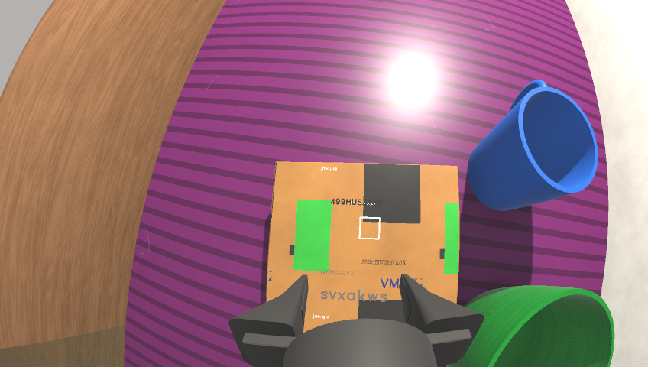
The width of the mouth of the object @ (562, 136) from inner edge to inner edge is 0.075 m.
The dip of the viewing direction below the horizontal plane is 76°.
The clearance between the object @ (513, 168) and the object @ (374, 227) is 0.030 m.
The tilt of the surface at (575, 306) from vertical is 3°.
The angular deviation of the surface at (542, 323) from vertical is 11°.
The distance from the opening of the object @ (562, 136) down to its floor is 0.109 m.
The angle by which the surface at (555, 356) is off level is 83°.
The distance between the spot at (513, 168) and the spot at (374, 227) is 0.116 m.
